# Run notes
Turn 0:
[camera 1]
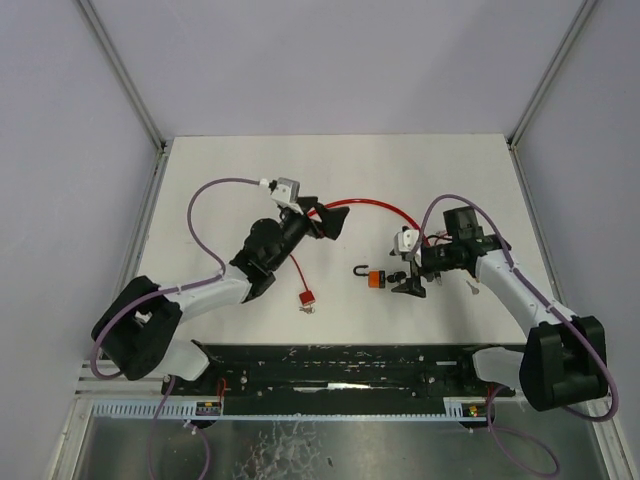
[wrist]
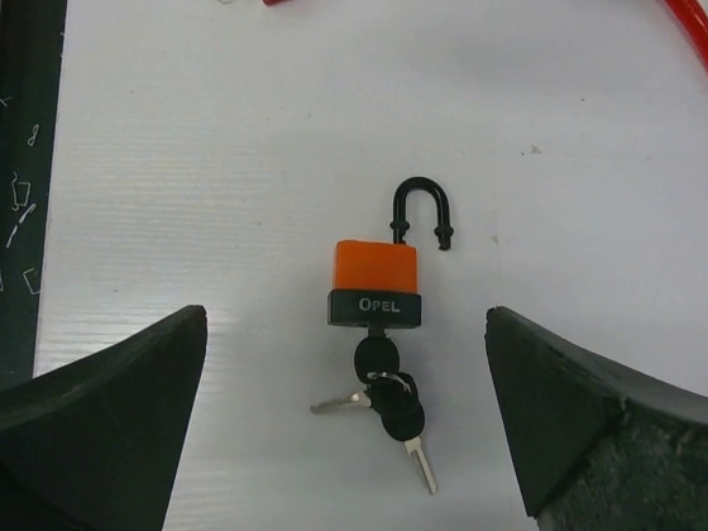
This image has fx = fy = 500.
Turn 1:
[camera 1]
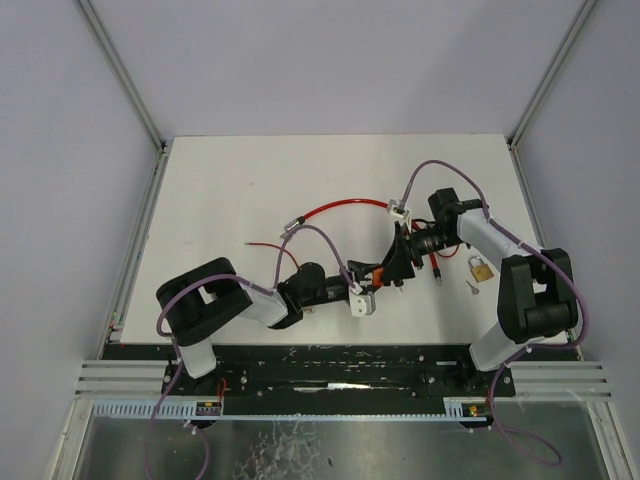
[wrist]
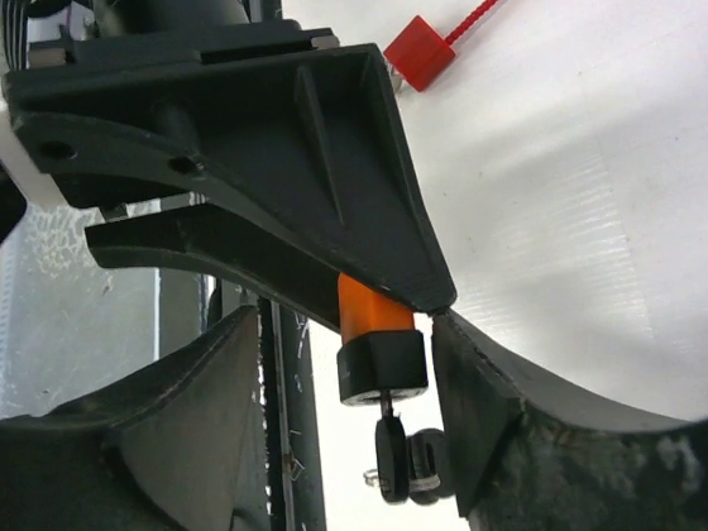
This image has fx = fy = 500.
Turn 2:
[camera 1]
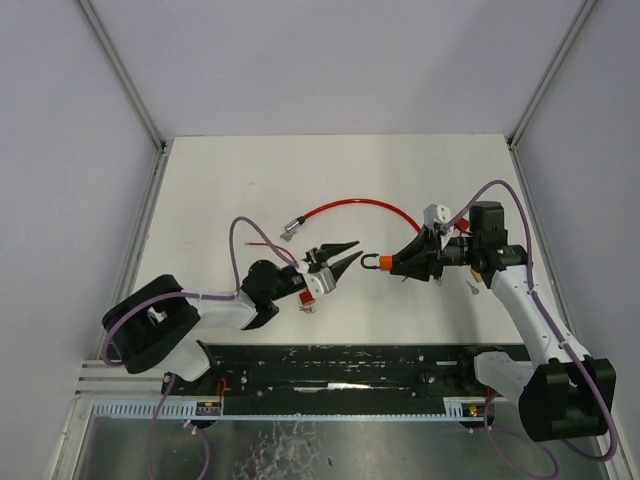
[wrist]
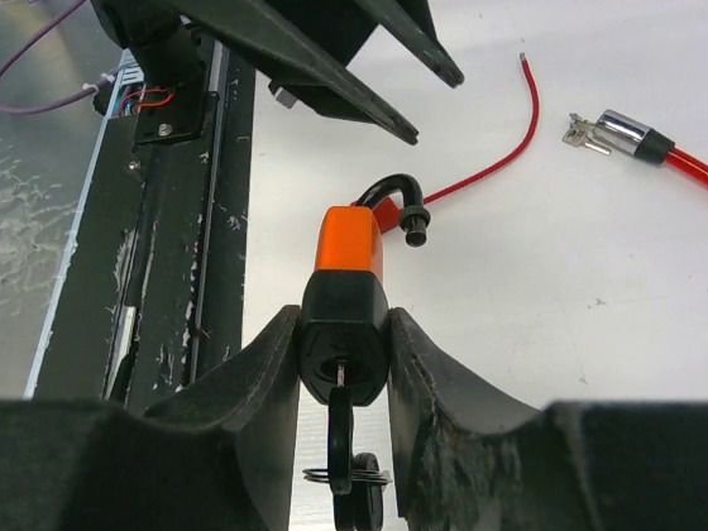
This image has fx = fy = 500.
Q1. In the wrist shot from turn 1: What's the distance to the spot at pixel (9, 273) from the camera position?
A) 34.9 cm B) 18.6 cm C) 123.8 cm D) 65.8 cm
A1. D) 65.8 cm

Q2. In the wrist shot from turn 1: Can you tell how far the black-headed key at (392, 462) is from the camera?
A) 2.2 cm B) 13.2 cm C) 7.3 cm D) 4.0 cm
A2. B) 13.2 cm

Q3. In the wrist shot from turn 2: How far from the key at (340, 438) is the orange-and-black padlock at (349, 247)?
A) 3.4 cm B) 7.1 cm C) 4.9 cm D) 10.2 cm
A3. C) 4.9 cm

